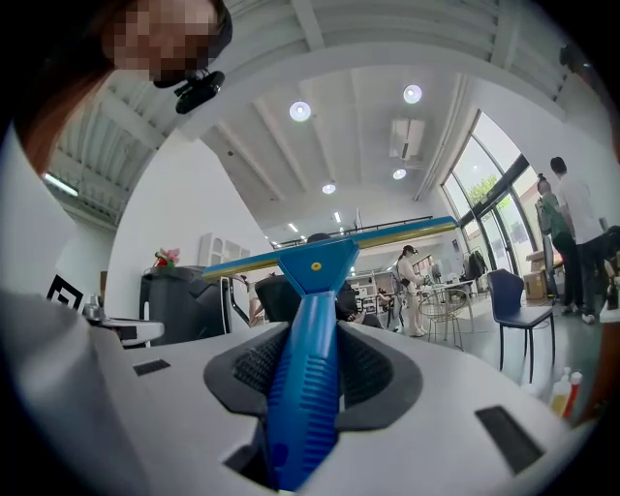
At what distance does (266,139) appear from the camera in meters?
4.765

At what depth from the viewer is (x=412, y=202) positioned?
20.299 ft

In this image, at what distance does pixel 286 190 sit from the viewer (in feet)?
23.939

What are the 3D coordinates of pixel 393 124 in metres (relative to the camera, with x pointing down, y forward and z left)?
(-4.032, 3.551, -2.623)

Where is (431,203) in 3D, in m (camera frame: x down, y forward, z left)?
(-2.038, 5.465, -5.400)

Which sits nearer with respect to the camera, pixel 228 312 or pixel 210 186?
pixel 228 312

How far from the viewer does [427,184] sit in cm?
504.6

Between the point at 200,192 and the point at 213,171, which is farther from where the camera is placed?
the point at 213,171

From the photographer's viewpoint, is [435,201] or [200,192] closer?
[200,192]

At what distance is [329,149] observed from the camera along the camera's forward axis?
17.250ft

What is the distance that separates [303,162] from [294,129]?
5.036 ft

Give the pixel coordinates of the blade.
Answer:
(330, 248)

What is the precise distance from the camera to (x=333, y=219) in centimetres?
747.9

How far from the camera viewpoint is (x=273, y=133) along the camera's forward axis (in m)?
4.448

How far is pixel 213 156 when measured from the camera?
8.106 ft

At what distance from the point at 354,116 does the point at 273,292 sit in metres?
5.959

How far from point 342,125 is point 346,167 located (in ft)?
6.278

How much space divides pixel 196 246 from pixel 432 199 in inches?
324.78
